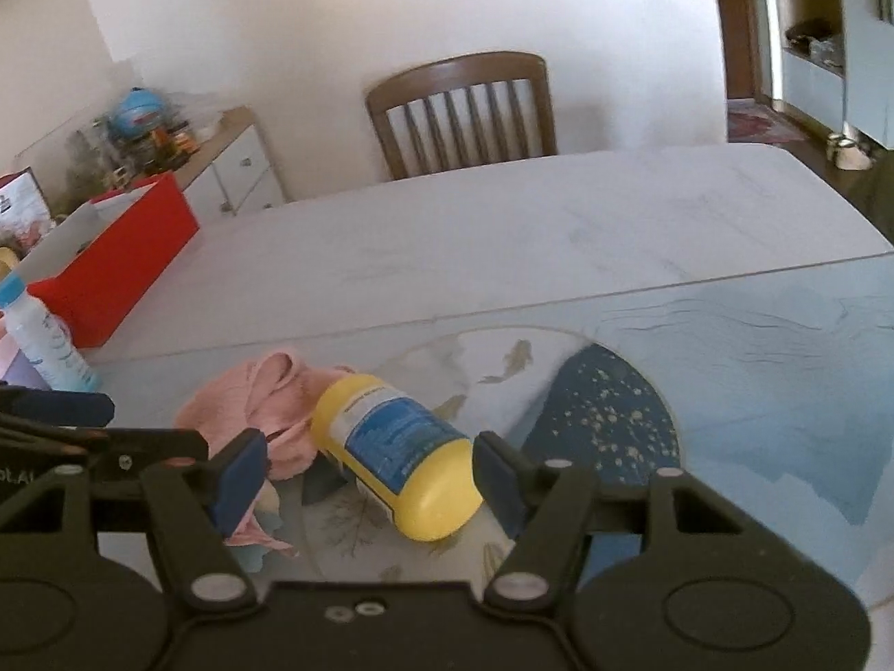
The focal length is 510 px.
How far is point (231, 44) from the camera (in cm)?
116.3
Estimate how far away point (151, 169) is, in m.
1.108
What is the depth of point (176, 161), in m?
1.081
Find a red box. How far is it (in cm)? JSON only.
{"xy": [90, 284], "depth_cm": 56.5}
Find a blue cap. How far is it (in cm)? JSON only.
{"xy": [10, 288], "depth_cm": 41.5}
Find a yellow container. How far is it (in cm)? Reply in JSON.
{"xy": [410, 461], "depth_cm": 24.5}
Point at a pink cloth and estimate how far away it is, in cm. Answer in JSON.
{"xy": [273, 393], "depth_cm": 30.7}
